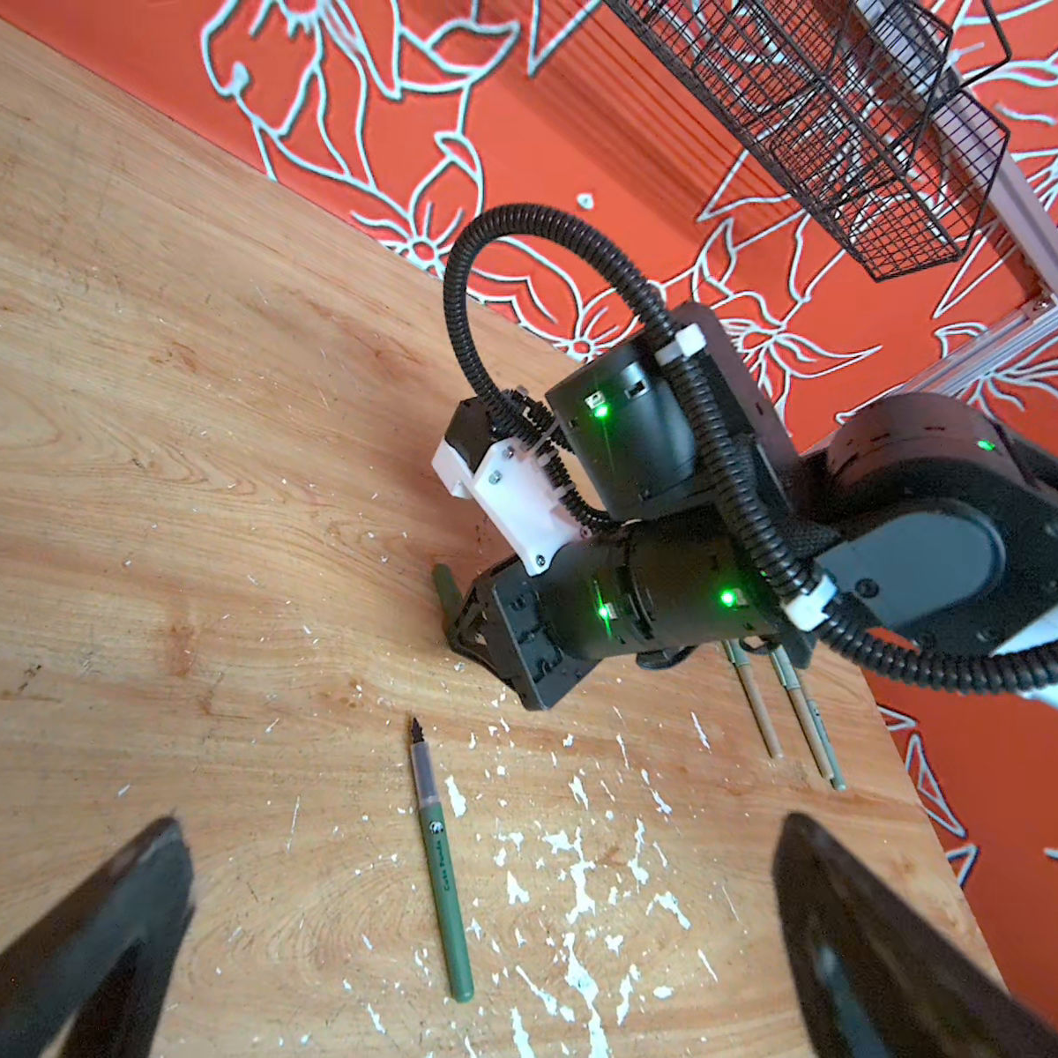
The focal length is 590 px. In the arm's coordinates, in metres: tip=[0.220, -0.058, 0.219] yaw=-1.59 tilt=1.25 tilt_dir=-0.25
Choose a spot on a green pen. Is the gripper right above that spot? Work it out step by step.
Green pen: at (440, 865)
Where the gripper would land: (159, 974)
Offset right in the picture ≈ 0.119 m
Offset up in the picture ≈ 0.045 m
Picture right, in the arm's axes = (cos(yaw), sin(yaw)) = (cos(-1.59), sin(-1.59)) = (-0.019, -1.000)
Picture up, in the arm's axes = (-sin(yaw), cos(yaw)) = (1.000, -0.019)
Move = offset right × picture right + offset up × picture up = 0.119 × (-0.019, -1.000) + 0.045 × (1.000, -0.019) = (0.043, -0.120) m
Goal = tip + move = (0.220, -0.058) + (0.043, -0.120) = (0.263, -0.178) m
Length of the move = √(0.043² + (-0.120)²) = 0.127 m
Lined up (within 0.02 m)? 0.127 ≥ 0.02, so no
